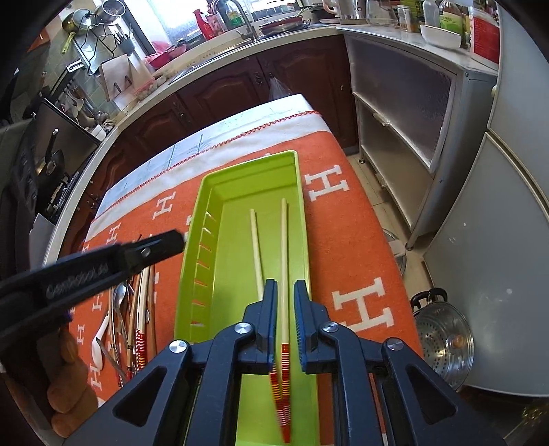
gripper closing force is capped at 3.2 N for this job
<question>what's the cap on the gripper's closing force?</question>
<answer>the closing force is capped at 3.2 N.</answer>
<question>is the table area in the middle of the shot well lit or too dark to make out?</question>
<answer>well lit</answer>
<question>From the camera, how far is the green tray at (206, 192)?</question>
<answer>242mm</answer>
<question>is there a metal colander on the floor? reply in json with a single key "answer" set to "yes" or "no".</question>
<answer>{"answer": "yes"}</answer>
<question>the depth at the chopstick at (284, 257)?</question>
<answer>202mm</answer>
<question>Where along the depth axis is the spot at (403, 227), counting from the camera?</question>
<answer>825mm</answer>
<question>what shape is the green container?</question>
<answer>a long rectangle</answer>
